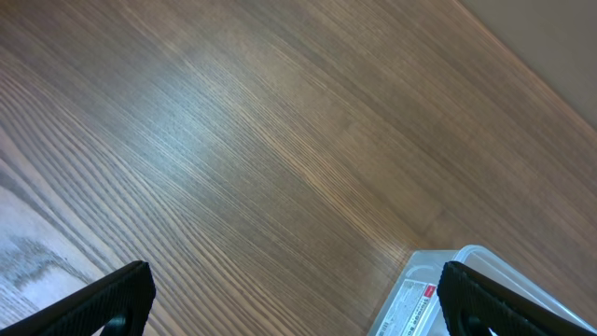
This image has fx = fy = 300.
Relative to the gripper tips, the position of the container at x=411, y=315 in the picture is lower.
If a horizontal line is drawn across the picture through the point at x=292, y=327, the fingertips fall above it.
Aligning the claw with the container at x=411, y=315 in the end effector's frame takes 10.8 centimetres to the right and 18.0 centimetres down.
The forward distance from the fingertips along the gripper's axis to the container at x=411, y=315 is 12.6 centimetres.
